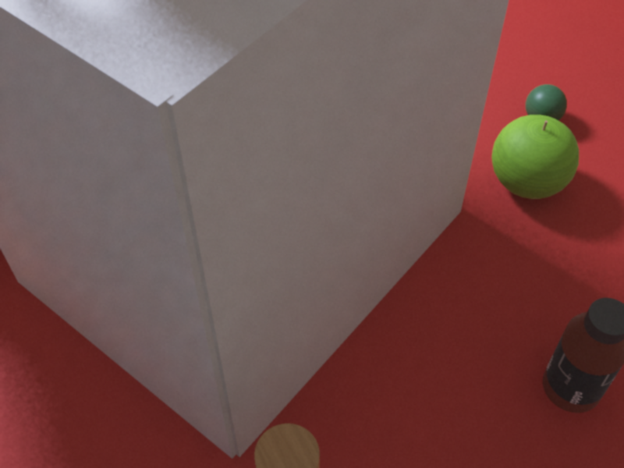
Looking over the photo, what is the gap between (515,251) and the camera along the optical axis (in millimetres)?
733

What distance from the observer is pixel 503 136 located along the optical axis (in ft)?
2.429

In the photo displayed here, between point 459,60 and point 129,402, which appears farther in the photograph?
point 129,402

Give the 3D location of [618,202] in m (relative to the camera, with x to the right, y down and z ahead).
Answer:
(0.283, -0.029, 0.766)

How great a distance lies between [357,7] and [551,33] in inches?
22.36

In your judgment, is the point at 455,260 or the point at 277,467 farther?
the point at 455,260

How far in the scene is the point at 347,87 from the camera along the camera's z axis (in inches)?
17.42

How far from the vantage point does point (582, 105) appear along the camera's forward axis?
2.760 feet

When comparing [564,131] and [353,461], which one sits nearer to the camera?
[353,461]

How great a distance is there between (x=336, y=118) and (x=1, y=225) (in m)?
0.305

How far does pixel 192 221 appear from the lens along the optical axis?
390 millimetres

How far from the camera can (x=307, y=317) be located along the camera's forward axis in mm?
581

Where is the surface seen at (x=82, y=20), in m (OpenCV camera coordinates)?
(-0.099, -0.092, 0.358)

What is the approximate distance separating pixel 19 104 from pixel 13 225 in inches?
7.55

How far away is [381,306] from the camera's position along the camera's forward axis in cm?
70.0

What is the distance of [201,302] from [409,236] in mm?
270

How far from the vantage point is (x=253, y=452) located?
0.623 meters
